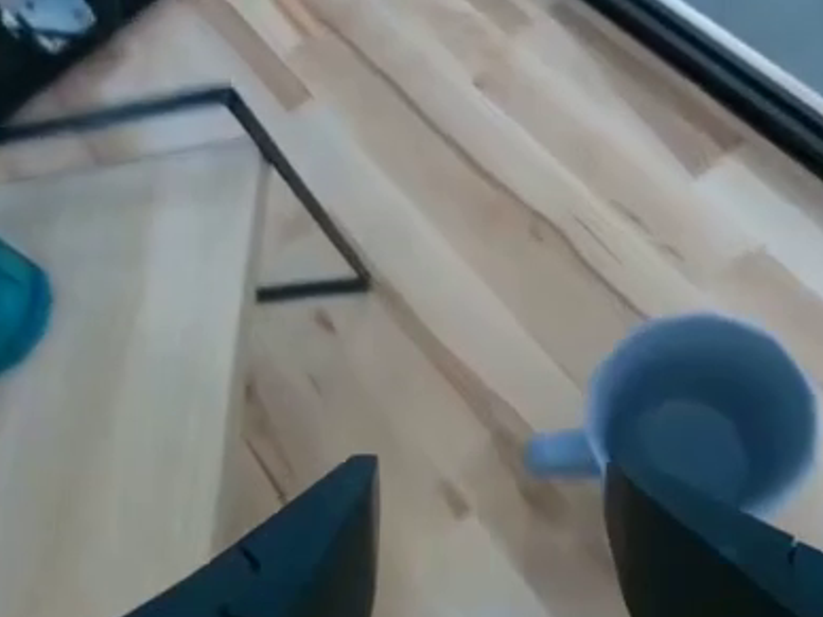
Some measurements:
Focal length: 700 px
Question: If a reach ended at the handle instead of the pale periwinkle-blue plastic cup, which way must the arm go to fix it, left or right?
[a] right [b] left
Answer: a

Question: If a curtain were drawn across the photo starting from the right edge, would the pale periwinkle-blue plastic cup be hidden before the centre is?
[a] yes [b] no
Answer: a

